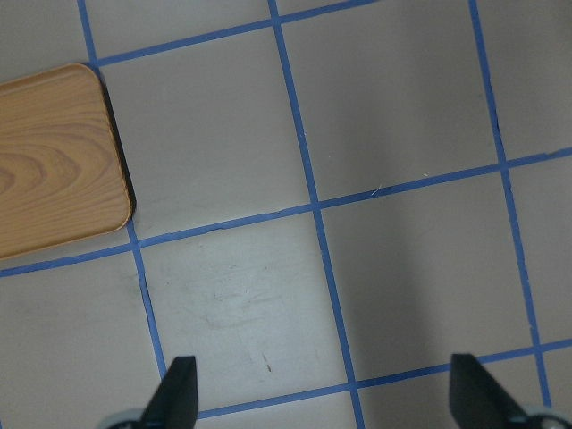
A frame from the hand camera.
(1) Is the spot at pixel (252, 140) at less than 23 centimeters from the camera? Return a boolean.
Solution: false
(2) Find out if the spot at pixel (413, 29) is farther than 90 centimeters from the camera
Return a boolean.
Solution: false
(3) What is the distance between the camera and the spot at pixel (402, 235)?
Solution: Around 52.9 centimeters.
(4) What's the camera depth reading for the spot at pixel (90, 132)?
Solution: Roughly 53.3 centimeters.
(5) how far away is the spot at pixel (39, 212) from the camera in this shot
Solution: About 54.1 centimeters from the camera.
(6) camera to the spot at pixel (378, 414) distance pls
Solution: Close to 54.0 centimeters.
